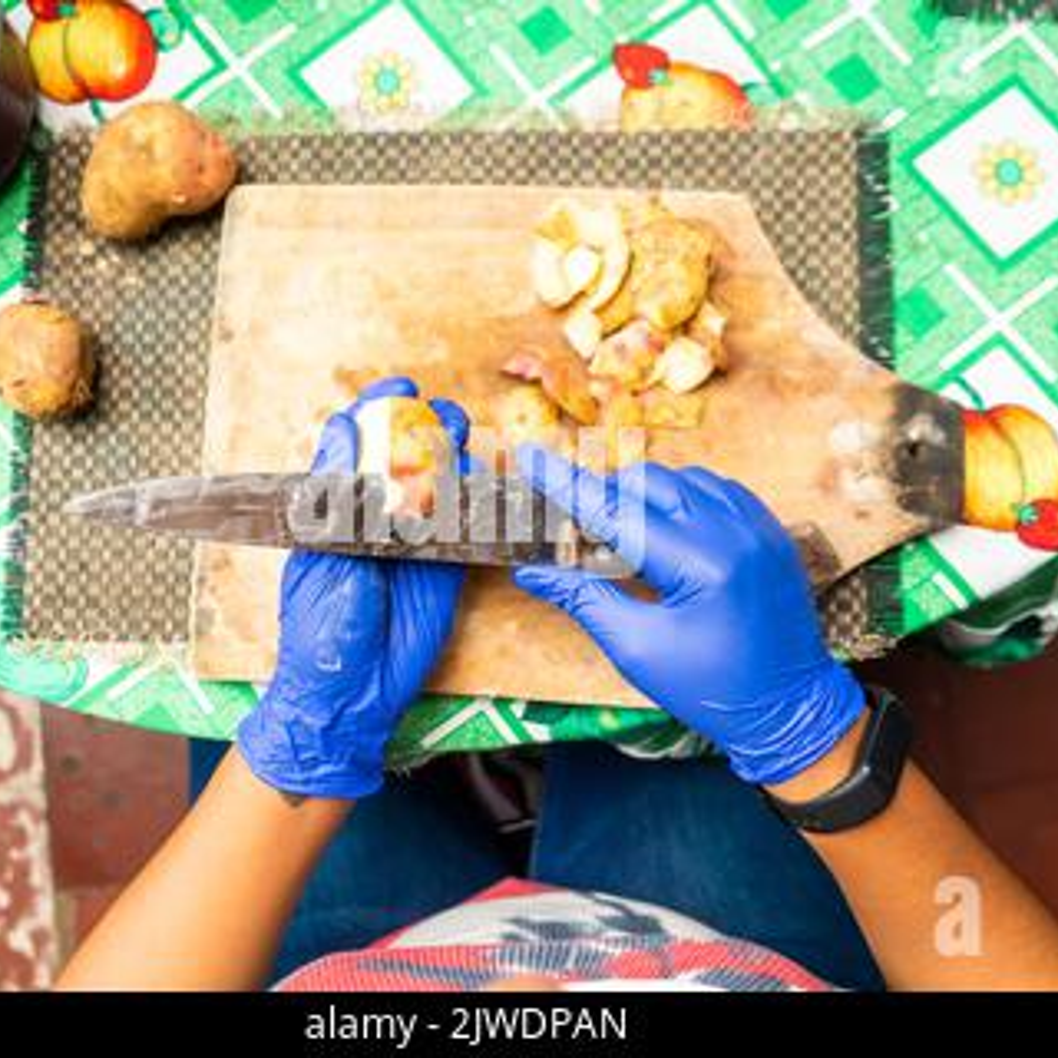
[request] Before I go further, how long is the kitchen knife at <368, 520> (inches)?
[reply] I'd put the kitchen knife at <368, 520> at 13.3 inches.
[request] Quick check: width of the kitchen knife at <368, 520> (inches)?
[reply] Best guess: 1.3 inches.
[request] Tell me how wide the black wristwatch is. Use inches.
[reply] About 0.8 inches.
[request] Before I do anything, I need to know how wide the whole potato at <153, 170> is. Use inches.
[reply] It measures about 2.8 inches.
